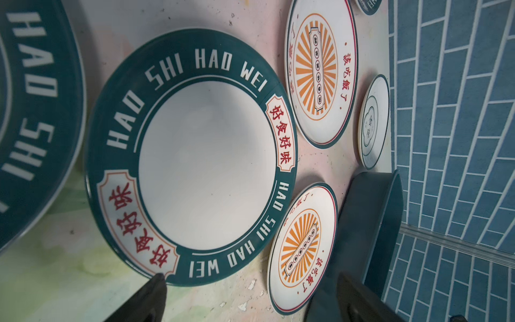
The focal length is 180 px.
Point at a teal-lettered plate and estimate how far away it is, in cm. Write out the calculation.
Pixel: (192, 143)
Opposite edges: (85, 157), (296, 157)
Span in pixels = 296 - 85 = 211 px
True span ~ 18.0 cm
Distance = focal length * true span / span in pixels = 180 * 18.0 / 211 = 15.4 cm
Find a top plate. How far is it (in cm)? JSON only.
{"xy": [320, 47], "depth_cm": 23.3}
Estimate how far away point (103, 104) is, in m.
0.093
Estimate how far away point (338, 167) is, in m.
0.338
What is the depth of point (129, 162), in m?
0.109
